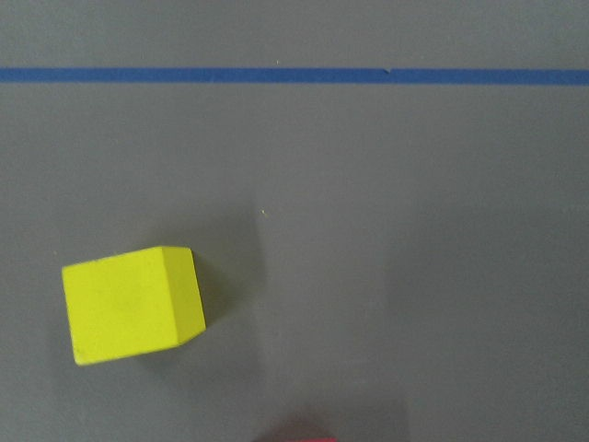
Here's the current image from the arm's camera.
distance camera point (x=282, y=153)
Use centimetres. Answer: About 25.1 centimetres.
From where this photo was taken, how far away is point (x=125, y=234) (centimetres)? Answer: Approximately 25.2 centimetres.
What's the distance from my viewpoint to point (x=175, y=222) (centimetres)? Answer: Approximately 25.1 centimetres.
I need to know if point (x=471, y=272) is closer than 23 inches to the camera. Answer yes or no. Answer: yes
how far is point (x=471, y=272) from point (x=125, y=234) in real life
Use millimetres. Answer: It comes to 201 millimetres.
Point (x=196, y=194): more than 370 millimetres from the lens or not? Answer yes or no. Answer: no
